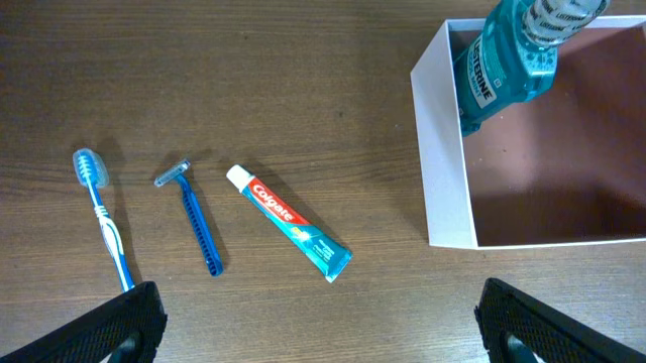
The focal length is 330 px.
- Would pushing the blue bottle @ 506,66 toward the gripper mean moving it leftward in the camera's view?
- Yes.
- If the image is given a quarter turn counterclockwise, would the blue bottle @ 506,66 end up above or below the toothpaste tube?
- Above.
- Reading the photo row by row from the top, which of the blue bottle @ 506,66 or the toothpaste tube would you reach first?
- The blue bottle.
